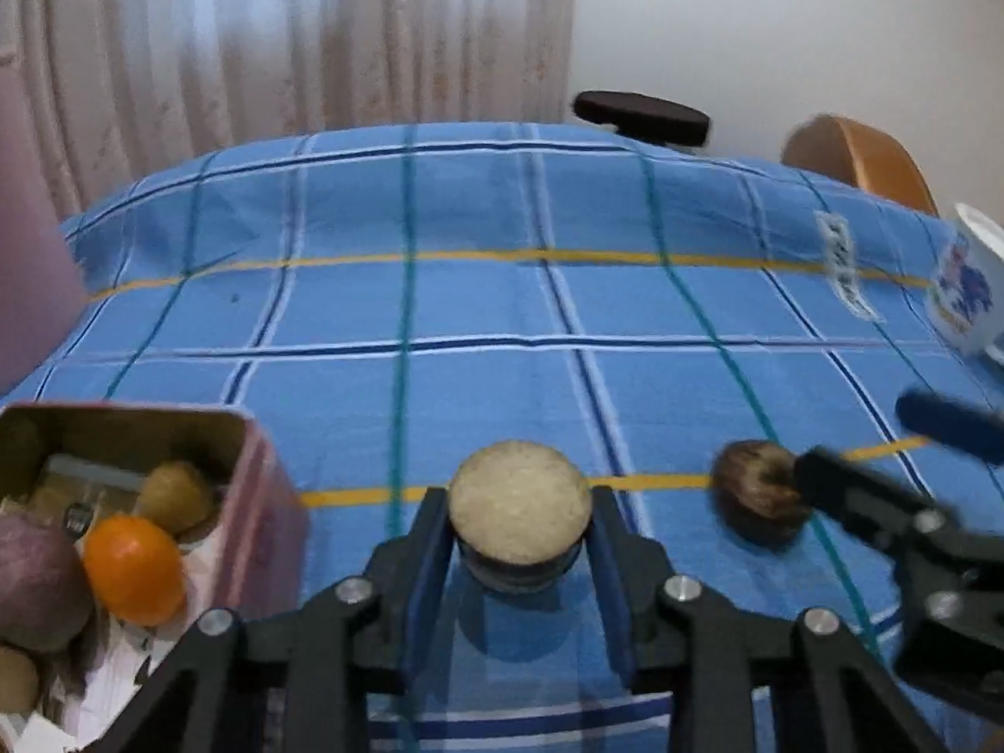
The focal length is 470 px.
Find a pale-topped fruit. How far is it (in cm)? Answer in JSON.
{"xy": [520, 507], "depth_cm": 10.5}
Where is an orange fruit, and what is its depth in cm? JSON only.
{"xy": [133, 572], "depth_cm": 9.4}
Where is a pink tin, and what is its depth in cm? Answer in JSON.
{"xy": [259, 510], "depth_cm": 10.9}
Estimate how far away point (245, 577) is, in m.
0.10
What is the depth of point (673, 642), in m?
0.07
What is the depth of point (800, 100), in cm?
169.0
